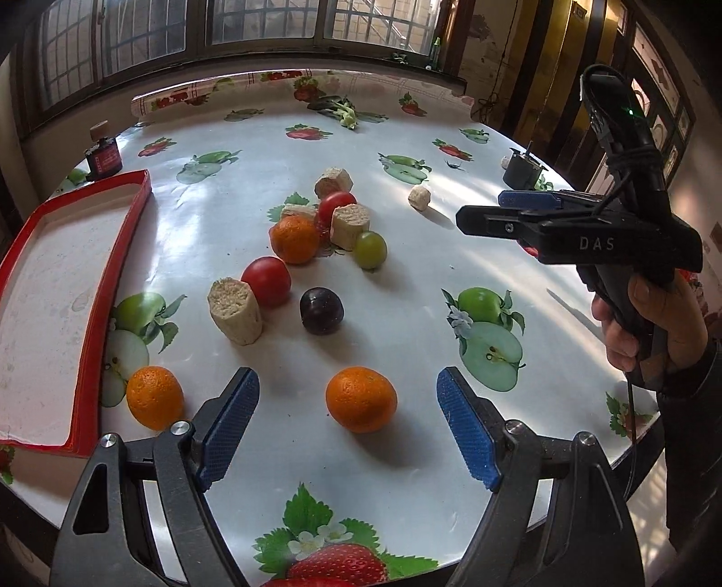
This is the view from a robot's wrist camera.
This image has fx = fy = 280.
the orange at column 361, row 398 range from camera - 0.123 m
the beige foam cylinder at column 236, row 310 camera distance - 0.138 m
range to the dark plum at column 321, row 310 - 0.161 m
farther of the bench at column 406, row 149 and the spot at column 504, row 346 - The bench at column 406, row 149
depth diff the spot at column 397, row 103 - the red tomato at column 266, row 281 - 0.417 m
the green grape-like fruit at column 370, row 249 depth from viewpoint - 0.200 m
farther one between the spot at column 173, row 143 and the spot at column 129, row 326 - The spot at column 173, row 143
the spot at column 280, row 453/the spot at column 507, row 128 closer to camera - The spot at column 280, row 453
